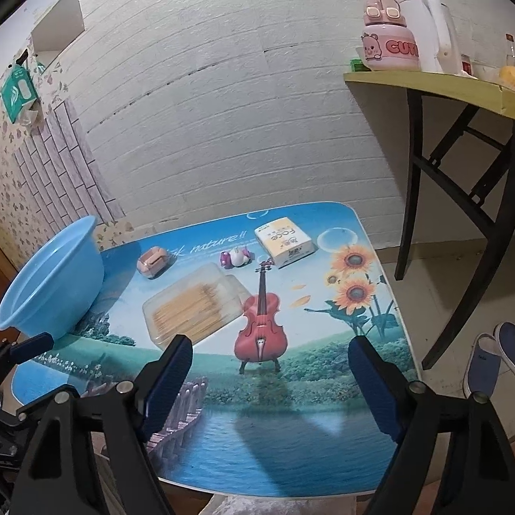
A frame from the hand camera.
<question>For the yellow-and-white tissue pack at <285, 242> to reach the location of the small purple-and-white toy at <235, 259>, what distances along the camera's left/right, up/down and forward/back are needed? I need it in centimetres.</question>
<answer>5.6 centimetres left, then 1.7 centimetres down, then 1.2 centimetres forward</answer>
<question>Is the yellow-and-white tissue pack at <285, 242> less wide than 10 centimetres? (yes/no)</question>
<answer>Yes</answer>
